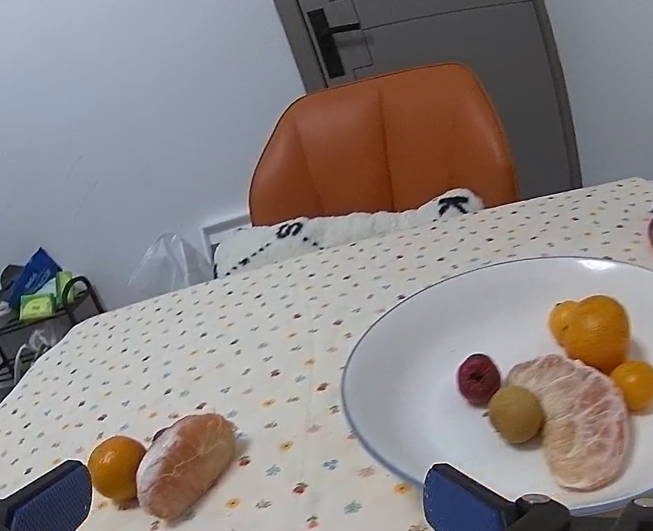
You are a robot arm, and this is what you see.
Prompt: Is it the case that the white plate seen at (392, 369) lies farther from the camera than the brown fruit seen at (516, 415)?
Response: Yes.

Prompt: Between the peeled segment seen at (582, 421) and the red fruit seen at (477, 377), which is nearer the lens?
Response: The peeled segment, it seems.

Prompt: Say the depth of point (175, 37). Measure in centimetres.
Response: It's about 162.1 cm away.

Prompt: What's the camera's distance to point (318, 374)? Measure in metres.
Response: 0.348 m.

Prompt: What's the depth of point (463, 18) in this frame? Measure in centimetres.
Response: Roughly 158.5 cm.

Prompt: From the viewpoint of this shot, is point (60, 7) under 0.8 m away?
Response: No.

